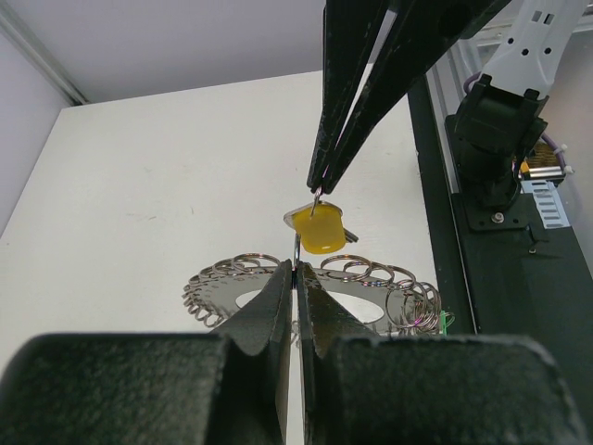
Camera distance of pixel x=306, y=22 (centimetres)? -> 64.4
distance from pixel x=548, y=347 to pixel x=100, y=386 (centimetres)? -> 46.9
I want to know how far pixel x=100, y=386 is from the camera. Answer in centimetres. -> 3.2
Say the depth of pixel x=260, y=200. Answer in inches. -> 21.8
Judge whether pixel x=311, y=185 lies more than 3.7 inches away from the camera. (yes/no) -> yes
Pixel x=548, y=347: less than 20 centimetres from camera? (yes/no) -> no
